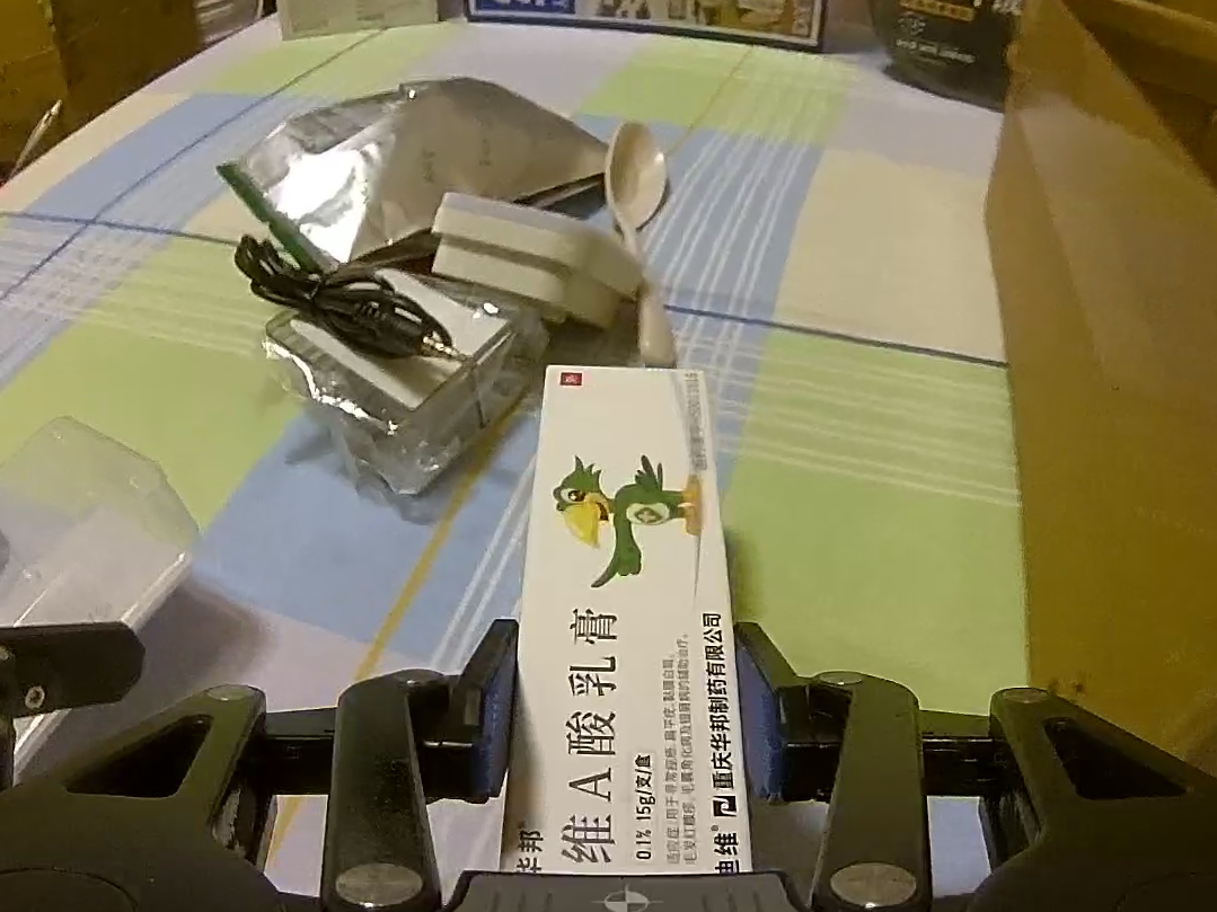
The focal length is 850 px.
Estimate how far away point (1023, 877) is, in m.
0.06
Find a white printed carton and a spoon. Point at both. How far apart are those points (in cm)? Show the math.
White printed carton: pixel (624, 766), depth ≈ 11.7 cm
Spoon: pixel (636, 176), depth ≈ 37.8 cm
Offset in the image plane ≈ 17.0 cm
Depth offset = 37.8 - 11.7 = 26.1 cm
Distance = sqrt(offset in the image plane^2 + depth offset^2) = sqrt(17.0^2 + 26.1^2) = 31.1 cm
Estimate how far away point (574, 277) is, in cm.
27.0
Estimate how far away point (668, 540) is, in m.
0.15
